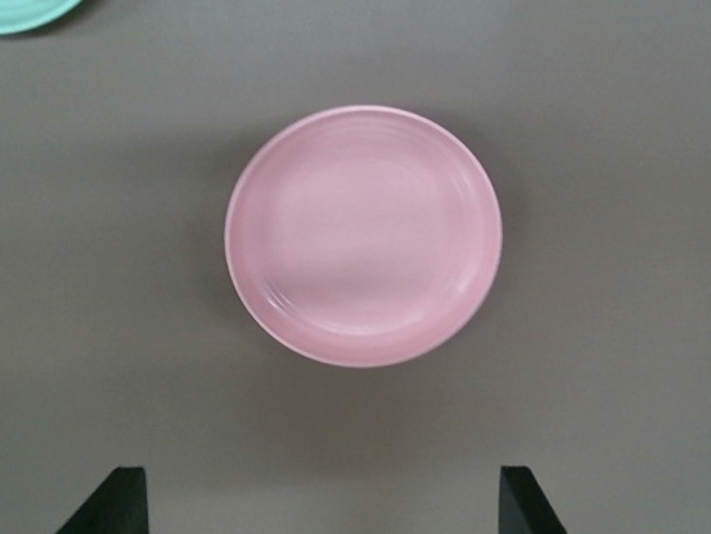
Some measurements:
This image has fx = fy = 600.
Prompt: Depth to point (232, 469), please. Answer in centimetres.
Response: The camera is 52.5 centimetres from point (232, 469).

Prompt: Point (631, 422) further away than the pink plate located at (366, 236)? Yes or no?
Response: yes

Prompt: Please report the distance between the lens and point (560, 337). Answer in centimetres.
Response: 49.5 centimetres or so.

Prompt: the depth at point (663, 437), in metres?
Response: Around 0.540 metres.

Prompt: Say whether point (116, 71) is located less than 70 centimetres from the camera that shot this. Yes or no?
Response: yes

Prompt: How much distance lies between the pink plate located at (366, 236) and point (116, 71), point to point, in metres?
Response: Looks like 0.207 metres.

